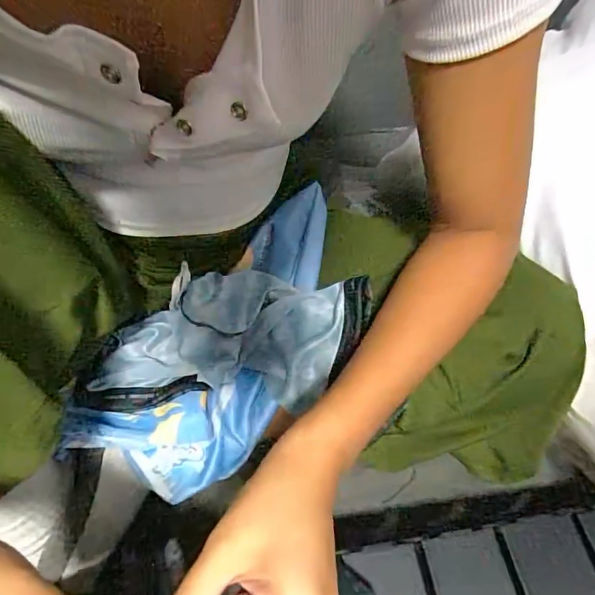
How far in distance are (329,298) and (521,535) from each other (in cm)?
22.4

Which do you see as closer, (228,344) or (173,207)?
(173,207)

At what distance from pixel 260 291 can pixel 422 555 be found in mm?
240

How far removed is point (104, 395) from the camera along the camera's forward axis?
0.40 metres

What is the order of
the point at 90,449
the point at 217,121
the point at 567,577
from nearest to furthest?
the point at 217,121
the point at 567,577
the point at 90,449

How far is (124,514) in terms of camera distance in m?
0.41

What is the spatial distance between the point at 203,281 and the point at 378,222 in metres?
0.26

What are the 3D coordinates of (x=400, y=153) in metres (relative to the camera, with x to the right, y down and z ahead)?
(0.121, -0.169, 0.531)

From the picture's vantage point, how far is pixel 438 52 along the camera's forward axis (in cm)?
23.1

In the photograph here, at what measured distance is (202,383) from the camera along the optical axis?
398 millimetres

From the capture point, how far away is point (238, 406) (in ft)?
1.34

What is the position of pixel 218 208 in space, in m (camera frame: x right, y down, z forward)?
(-0.066, -0.075, 0.380)

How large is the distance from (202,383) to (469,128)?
11.30 inches

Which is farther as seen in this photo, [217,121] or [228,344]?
[228,344]

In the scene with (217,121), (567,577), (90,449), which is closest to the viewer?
(217,121)

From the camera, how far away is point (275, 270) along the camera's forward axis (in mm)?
417

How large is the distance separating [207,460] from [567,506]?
0.932ft

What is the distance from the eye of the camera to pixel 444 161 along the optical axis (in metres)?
0.30

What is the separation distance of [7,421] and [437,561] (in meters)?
0.29

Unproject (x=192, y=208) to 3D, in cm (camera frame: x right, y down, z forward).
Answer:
(-8.5, -7.2, 36.7)

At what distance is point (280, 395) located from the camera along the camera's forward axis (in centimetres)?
37.2

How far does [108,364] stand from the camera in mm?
425

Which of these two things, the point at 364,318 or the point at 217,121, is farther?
the point at 364,318
